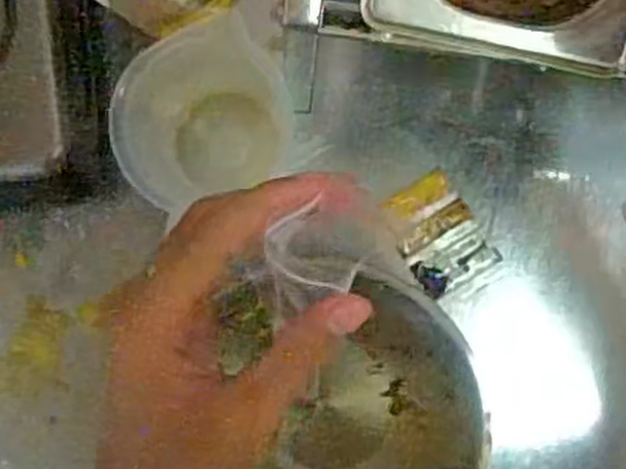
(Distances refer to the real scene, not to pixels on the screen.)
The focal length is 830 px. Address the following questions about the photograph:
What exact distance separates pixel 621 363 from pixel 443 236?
14.6cm

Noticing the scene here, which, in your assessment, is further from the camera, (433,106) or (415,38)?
(433,106)

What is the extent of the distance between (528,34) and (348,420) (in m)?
0.30

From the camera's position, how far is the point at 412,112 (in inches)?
21.98

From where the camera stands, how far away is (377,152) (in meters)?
0.56

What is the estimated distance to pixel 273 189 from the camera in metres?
0.29

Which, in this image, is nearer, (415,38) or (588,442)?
(415,38)

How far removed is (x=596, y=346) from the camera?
1.814 ft

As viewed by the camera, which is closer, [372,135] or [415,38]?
[415,38]

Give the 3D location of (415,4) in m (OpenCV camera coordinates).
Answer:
(0.041, -0.093, 0.334)

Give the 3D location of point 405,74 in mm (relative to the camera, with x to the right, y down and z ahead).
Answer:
(61, -107, 554)

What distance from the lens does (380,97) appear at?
1.827 feet

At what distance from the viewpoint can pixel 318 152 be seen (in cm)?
56.2

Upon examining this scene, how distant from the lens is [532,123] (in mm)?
557

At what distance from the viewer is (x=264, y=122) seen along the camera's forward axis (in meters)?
0.56

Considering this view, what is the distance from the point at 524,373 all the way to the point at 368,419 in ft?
0.35

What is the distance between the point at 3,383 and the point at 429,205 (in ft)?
1.04

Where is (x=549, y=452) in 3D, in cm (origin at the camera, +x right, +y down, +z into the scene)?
(15.3, 14.1, 54.0)

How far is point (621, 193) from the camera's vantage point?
55.4 centimetres

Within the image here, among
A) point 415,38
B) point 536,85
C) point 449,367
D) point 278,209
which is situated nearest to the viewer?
point 278,209

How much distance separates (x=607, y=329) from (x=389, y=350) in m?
0.15

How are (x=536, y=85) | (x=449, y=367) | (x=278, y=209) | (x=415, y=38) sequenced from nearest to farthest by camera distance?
(x=278, y=209) < (x=415, y=38) < (x=449, y=367) < (x=536, y=85)

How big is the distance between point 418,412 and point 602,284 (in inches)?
5.91
